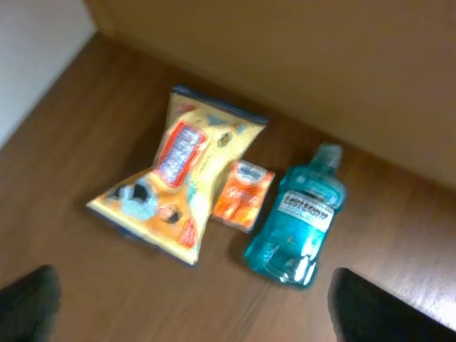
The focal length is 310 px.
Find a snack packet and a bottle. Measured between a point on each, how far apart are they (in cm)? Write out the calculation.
Snack packet: pixel (159, 204), depth ≈ 33.1 cm
Bottle: pixel (283, 252), depth ≈ 34.3 cm
Offset in the image plane ≈ 14.6 cm
Depth offset = 34.3 − 33.1 = 1.2 cm
Total distance = √(offset in the image plane² + depth offset²) = √(14.6² + 1.2²) = 14.6 cm
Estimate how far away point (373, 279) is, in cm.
35.7
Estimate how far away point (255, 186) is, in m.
0.375
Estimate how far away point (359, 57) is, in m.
0.304
